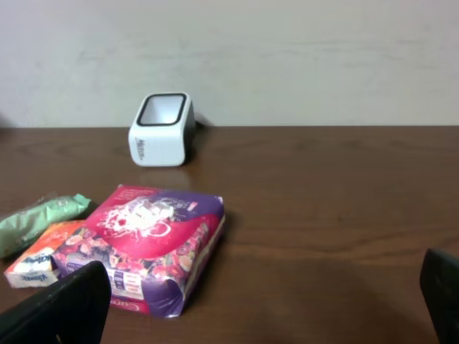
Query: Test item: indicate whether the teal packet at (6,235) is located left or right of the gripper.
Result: left
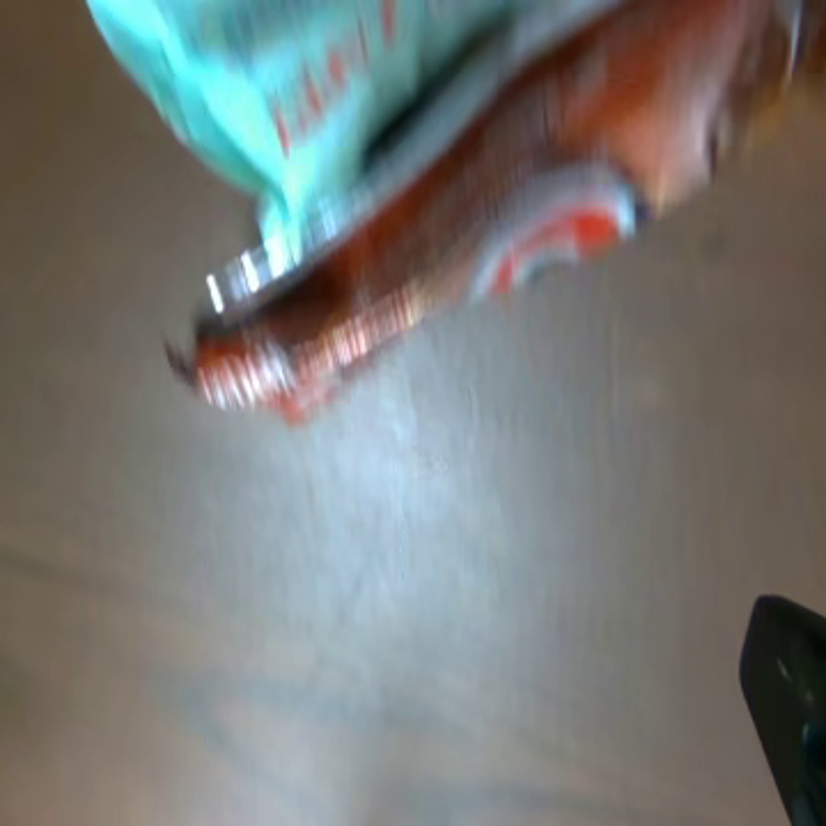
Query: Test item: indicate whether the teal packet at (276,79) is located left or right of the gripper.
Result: left
